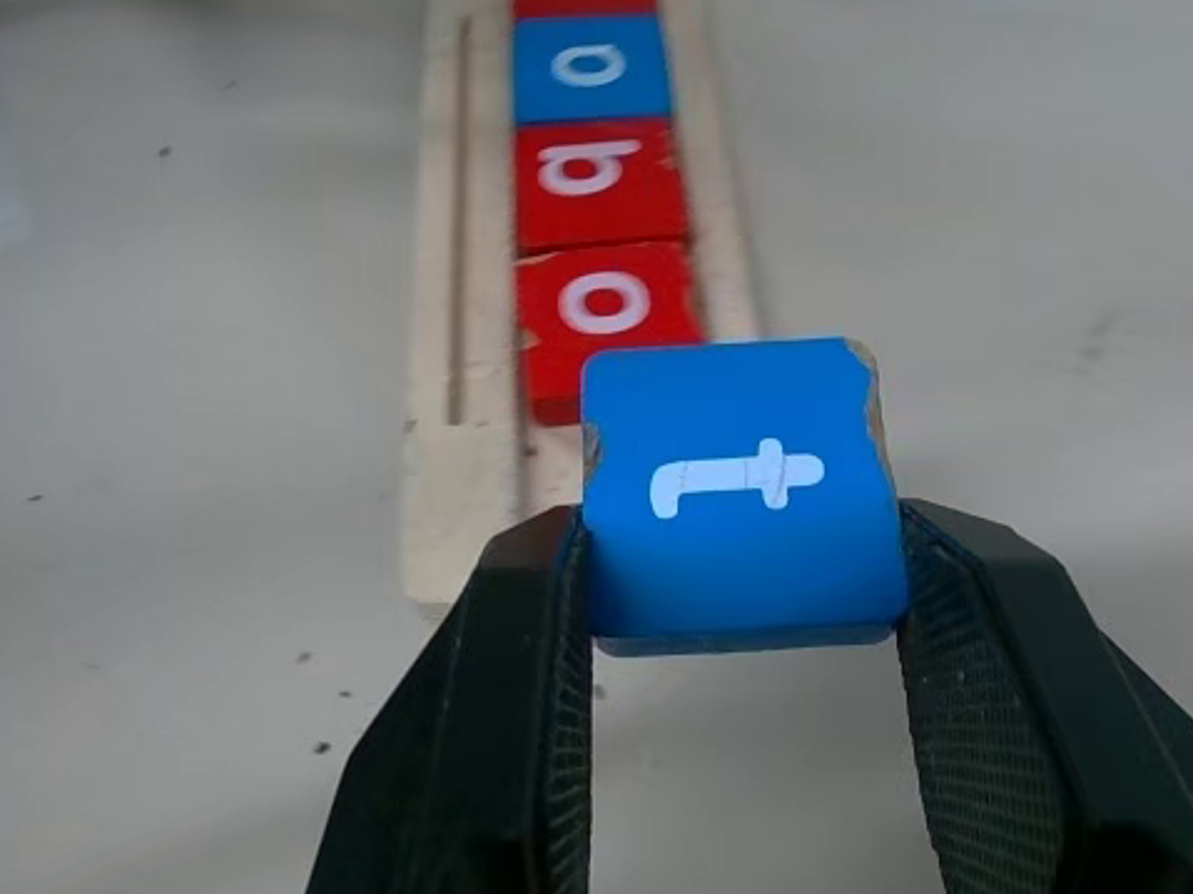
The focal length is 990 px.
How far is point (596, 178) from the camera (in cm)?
18.8
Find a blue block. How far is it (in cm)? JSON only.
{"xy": [743, 521], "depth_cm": 9.3}
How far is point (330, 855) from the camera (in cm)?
6.1
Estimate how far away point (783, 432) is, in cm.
9.7
